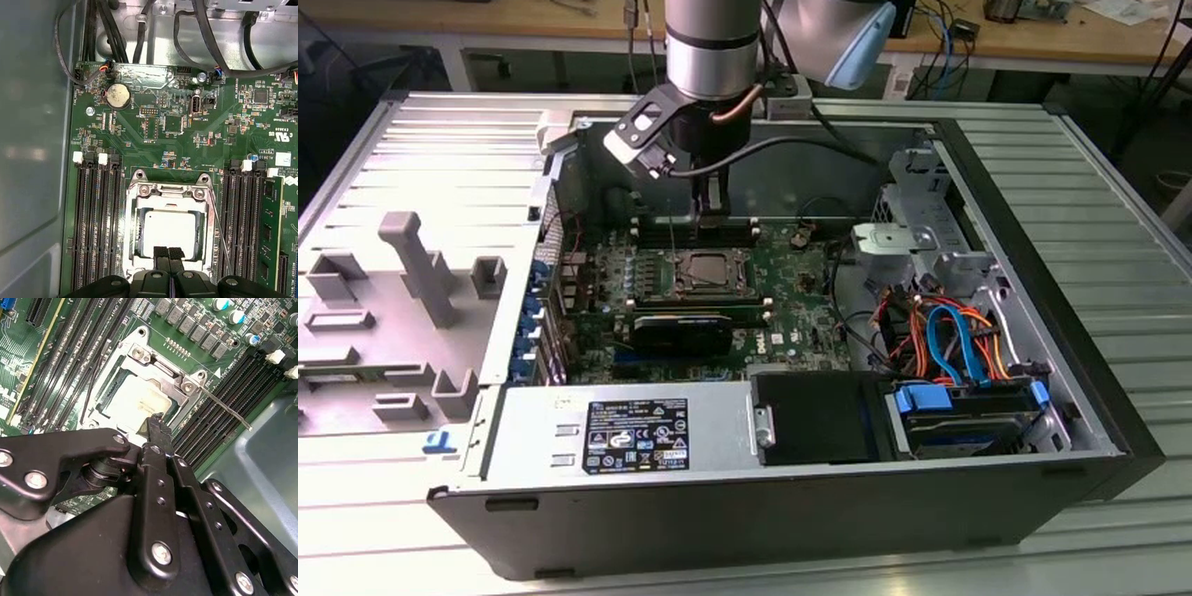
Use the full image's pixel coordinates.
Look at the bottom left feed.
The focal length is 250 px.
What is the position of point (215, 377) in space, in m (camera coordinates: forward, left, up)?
(0.195, -0.052, 0.055)

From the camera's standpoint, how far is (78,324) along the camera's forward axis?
168 mm

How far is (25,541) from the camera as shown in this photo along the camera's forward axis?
62mm

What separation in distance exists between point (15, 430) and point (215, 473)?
0.598 feet

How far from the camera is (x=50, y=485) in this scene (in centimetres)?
7.1

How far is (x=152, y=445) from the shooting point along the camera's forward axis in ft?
0.44

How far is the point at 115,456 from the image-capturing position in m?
0.11

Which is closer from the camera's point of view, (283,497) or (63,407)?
(283,497)

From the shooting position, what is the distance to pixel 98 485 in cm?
11.2

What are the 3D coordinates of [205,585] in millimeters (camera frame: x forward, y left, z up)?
(71, -16, -40)

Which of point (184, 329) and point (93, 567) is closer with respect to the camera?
point (93, 567)

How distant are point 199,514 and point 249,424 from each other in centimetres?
14.9

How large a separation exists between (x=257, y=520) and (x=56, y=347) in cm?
16.7

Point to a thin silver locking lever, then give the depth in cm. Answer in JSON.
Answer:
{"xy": [225, 408], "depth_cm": 20.5}

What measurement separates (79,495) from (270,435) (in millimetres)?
161

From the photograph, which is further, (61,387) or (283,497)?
(61,387)

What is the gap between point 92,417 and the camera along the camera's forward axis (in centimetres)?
20.0

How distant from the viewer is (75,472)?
0.10 meters

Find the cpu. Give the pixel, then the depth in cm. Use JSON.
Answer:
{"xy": [134, 401], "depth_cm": 19.3}
